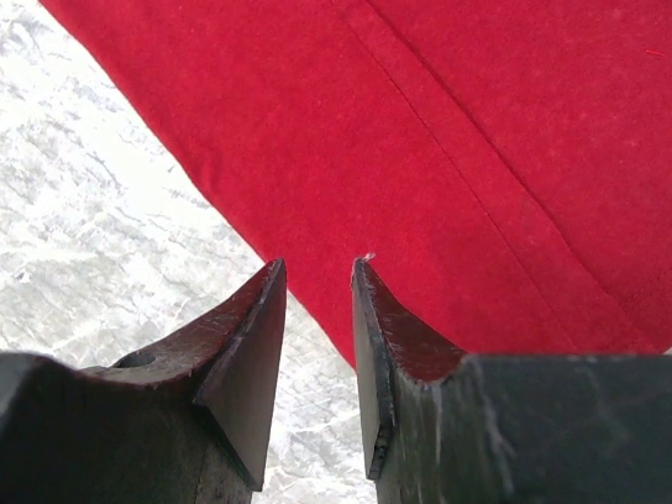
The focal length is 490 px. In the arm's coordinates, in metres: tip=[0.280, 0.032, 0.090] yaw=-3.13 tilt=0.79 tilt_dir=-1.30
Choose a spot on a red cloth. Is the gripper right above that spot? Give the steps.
Red cloth: at (474, 103)
Going straight down, the gripper lands at: (368, 232)
Gap right in the image ~ 0.046 m
Gap up in the image ~ 0.057 m
Image right, in the arm's axes = (cos(yaw), sin(yaw)) = (cos(-3.13), sin(-3.13)) = (-1.000, -0.012)
Image up, in the arm's axes = (-sin(yaw), cos(yaw)) = (0.012, -1.000)
Move = gap right * image right + gap up * image up = 0.046 * (-1.000, -0.012) + 0.057 * (0.012, -1.000) = (-0.045, -0.058) m
Goal = tip + move = (0.280, 0.032) + (-0.045, -0.058) = (0.235, -0.026) m
Length of the move = sqrt((-0.045)**2 + (-0.058)**2) = 0.073 m
Lined up (within 0.02 m)? 0.073 >= 0.02, so no
